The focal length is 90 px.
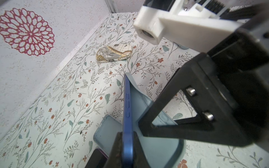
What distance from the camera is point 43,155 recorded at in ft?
0.946

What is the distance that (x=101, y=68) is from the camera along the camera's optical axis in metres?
0.388

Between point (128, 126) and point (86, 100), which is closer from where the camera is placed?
point (128, 126)

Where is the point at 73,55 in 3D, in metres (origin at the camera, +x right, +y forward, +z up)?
(-0.298, 0.521, 0.142)

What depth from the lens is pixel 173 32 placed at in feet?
0.302

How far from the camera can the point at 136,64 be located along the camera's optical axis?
33.2 cm

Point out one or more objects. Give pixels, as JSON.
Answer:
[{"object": "blue phone", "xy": [127, 101]}, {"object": "pale blue-grey phone case", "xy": [140, 100]}]

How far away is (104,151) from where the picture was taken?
0.233 meters

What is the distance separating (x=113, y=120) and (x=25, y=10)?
534mm

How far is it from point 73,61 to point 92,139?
0.385 metres

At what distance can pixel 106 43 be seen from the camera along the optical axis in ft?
1.539

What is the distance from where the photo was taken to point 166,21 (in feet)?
0.275

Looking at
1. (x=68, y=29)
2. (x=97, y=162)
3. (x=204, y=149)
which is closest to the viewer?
(x=204, y=149)

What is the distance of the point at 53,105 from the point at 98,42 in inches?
13.36

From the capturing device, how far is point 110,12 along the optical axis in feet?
2.170

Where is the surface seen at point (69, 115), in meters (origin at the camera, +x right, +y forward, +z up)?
(-0.203, 0.328, -0.106)

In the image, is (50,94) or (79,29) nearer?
(50,94)

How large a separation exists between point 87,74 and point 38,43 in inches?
10.87
